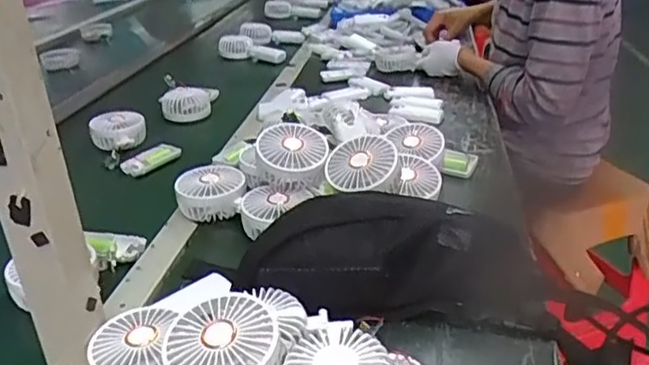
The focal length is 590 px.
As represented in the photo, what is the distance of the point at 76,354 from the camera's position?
50.0 centimetres

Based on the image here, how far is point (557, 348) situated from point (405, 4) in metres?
1.25

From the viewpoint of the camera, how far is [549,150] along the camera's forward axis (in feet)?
3.69

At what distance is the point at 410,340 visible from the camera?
539mm

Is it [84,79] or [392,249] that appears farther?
[84,79]

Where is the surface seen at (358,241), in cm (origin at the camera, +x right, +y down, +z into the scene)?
(3.3, 5.6, 55.7)

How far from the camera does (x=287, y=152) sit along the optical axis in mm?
691

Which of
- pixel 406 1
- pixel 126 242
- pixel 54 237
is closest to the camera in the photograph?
pixel 54 237

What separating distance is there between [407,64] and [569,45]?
1.117ft

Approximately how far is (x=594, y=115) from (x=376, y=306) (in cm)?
79.5

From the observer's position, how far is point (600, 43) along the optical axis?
1.07 m

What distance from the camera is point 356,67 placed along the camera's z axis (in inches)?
49.04

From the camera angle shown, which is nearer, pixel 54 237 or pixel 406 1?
pixel 54 237

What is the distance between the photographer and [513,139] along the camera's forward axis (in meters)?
1.10

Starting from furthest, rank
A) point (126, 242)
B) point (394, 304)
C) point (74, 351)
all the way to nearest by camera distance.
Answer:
1. point (126, 242)
2. point (394, 304)
3. point (74, 351)

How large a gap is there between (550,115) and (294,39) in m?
0.71

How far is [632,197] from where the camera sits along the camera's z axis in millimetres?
1218

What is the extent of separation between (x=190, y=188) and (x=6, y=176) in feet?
0.97

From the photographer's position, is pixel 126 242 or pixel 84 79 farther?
pixel 84 79

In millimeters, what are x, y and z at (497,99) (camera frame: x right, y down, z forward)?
(333, -158, 1127)

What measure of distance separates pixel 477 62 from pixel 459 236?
0.73 meters

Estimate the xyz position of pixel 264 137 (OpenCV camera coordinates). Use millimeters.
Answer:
(-71, -53, 701)

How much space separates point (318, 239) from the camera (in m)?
0.55
